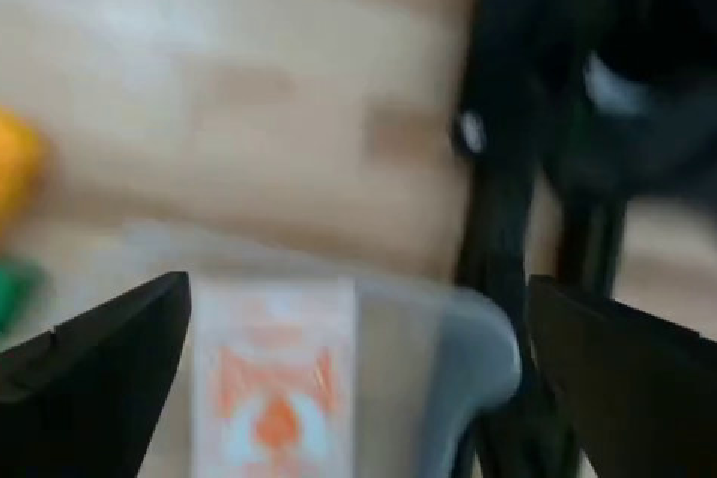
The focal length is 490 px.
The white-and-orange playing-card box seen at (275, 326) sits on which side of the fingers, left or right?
Hmm, left.
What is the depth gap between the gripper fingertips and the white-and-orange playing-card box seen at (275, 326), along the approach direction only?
Around 0.094 metres to go.
